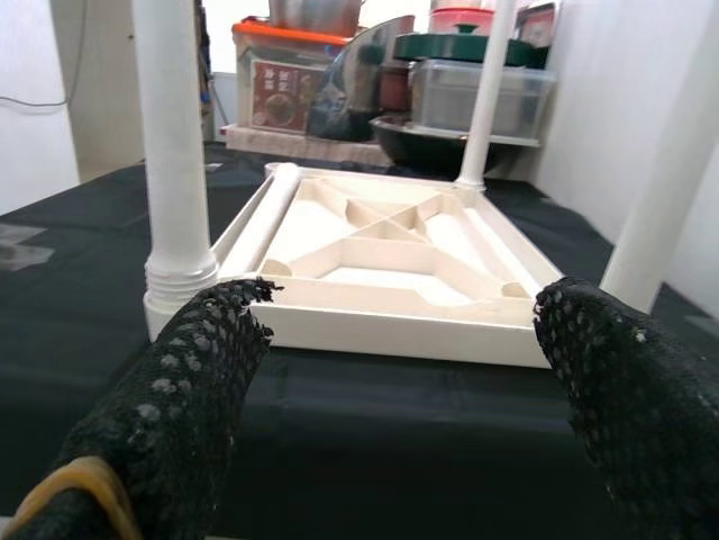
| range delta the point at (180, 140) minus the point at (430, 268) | -21 centimeters |
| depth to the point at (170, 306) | 31 centimeters |
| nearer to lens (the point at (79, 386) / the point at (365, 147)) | The point at (79, 386) |
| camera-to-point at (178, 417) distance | 6 centimeters |
